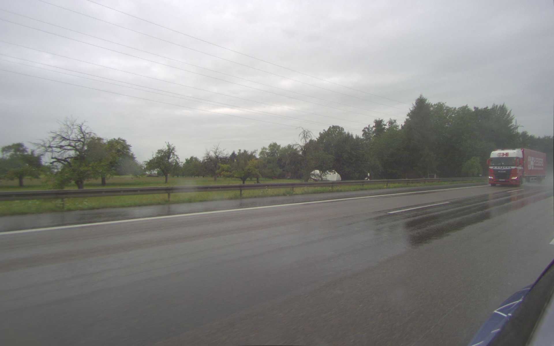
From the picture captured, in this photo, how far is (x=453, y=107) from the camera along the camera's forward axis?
6674 cm

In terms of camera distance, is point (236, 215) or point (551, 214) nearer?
point (236, 215)

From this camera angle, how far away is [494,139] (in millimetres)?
61292

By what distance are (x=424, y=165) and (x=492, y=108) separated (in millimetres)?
28362

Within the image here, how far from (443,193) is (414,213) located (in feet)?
37.1

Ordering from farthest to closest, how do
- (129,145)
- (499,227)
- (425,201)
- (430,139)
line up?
1. (430,139)
2. (129,145)
3. (425,201)
4. (499,227)

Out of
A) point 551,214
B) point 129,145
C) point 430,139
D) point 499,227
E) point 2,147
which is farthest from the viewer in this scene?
point 430,139

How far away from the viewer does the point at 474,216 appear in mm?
9284

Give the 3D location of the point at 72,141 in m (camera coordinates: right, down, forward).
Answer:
(-16.97, -2.32, 24.22)

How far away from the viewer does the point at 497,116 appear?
64.8m

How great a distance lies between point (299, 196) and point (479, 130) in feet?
204

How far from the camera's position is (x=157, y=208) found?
35.7 ft

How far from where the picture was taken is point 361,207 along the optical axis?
11.3 metres

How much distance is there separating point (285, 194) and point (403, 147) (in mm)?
51132

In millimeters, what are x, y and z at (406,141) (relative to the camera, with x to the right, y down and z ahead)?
(25034, -5138, 53709)

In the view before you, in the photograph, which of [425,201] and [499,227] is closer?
[499,227]

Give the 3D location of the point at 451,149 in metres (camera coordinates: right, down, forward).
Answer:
(37.53, -4.08, 60.44)

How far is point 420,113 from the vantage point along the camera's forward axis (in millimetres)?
53166

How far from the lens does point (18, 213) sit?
376 inches

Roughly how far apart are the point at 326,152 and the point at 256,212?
35.2 meters

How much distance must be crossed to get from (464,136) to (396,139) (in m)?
15.9

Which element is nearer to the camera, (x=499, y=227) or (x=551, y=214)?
(x=499, y=227)

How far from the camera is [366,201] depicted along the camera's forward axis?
13.9m
